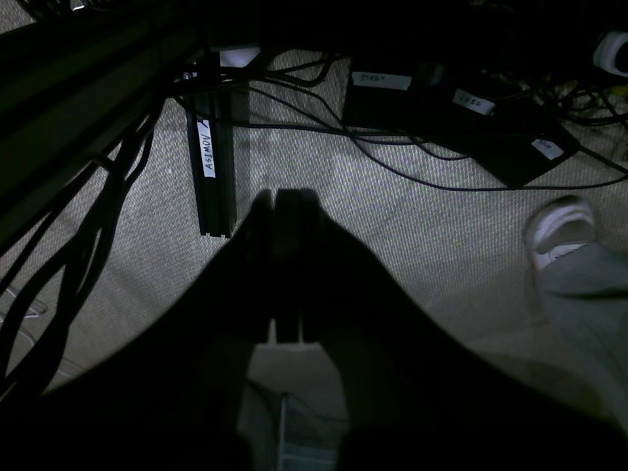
closer one? pixel (536, 376) / pixel (534, 222)
Use a full sentence.
Out of pixel (536, 376) and pixel (534, 222), closest to the camera is pixel (534, 222).
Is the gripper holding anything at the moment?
No, nothing can be seen held in the dark gripper.
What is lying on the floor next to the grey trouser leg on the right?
A light-coloured shoe is at the end of the grey trouser leg.
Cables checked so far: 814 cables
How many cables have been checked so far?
So far, 814 cables have been checked.
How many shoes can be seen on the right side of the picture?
There is one shoe on the right side.
